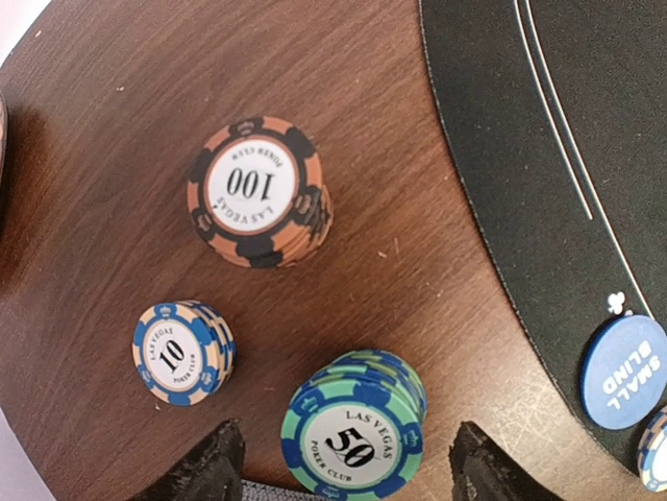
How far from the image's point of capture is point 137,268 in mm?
140

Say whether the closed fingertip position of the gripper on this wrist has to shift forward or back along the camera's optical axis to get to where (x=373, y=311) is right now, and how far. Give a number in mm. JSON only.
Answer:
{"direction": "forward", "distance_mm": 33}

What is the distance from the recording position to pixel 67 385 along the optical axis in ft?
0.477

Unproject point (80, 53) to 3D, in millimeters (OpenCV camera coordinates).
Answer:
(-171, -134, 157)

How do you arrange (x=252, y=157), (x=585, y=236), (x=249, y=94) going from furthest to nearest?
(x=249, y=94) > (x=585, y=236) > (x=252, y=157)

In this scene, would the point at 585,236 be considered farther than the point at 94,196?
No

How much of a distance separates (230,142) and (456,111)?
0.085 m

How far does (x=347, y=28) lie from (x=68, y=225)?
0.172 meters

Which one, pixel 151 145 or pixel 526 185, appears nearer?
pixel 526 185

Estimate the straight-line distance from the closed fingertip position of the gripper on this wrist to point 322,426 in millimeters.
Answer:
11

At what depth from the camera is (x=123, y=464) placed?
139 mm

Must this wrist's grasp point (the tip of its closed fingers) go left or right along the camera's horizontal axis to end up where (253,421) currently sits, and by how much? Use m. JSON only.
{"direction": "left", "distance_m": 0.038}

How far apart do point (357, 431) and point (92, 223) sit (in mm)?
157

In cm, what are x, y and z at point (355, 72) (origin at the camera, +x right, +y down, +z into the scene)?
(0.5, -7.7, 13.1)

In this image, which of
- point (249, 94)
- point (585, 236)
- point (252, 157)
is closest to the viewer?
point (252, 157)

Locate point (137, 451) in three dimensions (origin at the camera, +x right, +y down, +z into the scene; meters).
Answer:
(-0.103, 0.096, 0.138)

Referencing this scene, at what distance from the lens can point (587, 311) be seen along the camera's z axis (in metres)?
0.112

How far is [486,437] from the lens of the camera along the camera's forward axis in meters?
0.079

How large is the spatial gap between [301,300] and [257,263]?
0.036 meters

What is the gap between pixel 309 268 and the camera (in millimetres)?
130

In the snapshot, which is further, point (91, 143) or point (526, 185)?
point (91, 143)

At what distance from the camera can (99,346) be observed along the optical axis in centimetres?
14.2

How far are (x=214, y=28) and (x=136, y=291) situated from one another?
13.3cm

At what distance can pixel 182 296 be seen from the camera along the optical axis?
13.6cm

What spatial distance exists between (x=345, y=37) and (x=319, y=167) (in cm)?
8.5

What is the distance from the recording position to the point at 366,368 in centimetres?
9.6

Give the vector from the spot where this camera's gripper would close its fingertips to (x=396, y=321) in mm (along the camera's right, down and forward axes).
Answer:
(18, -31, 32)
